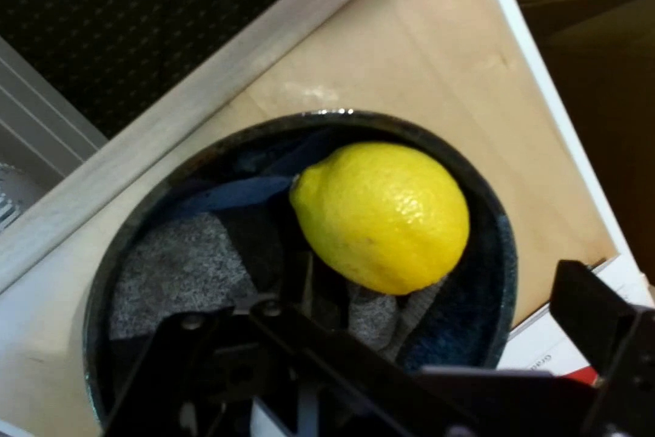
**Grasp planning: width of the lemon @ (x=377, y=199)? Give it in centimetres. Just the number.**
6.4

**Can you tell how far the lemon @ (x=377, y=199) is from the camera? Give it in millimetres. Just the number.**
168

